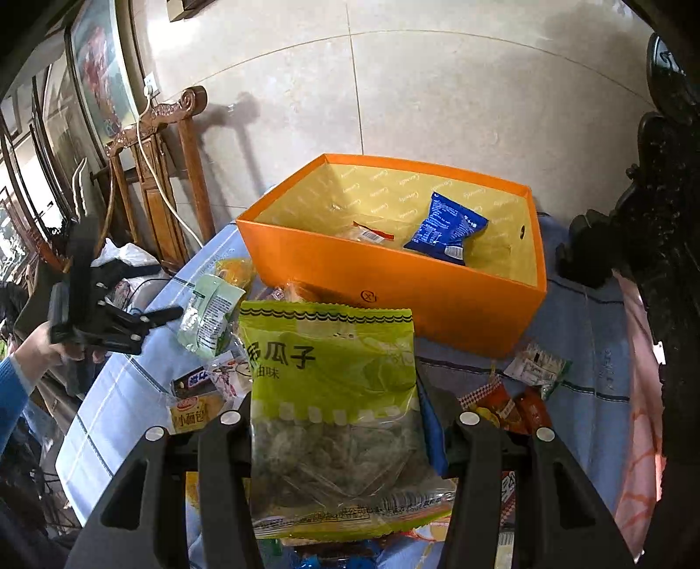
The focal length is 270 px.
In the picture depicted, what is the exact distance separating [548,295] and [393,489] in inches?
14.83

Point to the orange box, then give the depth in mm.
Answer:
(393, 267), 226 mm

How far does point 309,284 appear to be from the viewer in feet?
0.987

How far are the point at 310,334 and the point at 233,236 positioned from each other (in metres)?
0.372

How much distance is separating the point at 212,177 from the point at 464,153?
0.642 m

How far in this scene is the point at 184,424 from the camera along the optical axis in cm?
20.8

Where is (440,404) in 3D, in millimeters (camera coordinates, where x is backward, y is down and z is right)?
(-87, 39, 33)

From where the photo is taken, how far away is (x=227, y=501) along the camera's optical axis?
0.045m

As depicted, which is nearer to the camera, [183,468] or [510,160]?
[183,468]

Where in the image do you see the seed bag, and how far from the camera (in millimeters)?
(332, 394), 93 millimeters

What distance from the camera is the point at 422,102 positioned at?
0.328 metres

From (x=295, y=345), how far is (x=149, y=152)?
28.94 inches

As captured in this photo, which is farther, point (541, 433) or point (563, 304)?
point (563, 304)

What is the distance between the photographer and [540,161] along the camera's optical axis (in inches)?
11.96

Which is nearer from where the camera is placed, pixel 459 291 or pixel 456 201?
pixel 459 291

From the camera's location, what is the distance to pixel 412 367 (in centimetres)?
10.1

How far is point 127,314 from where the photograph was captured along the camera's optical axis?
179 mm

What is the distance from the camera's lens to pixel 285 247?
27.1cm

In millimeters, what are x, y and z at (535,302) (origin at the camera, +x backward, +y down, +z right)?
(-179, 6, 150)
